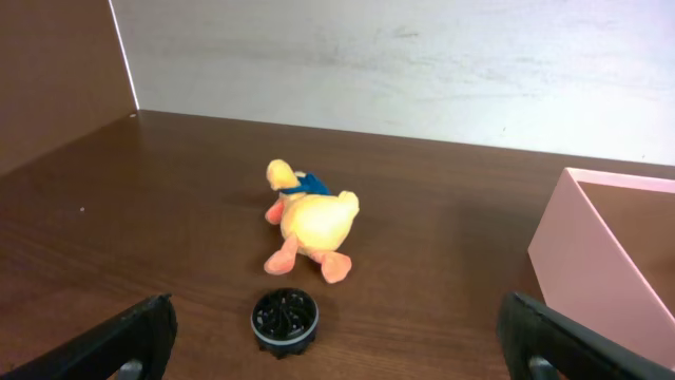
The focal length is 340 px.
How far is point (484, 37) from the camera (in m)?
0.505
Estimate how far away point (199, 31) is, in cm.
58.7
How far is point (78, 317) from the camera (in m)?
0.284
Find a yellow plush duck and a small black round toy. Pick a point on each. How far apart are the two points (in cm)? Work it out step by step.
Yellow plush duck: at (312, 214), depth ≈ 32.3 cm
Small black round toy: at (285, 317), depth ≈ 25.9 cm
Difference across the image ≈ 7.5 cm
Depth difference = 32.3 - 25.9 = 6.4 cm
Total distance = √(difference across the image² + depth difference²) = √(7.5² + 6.4²) = 9.9 cm
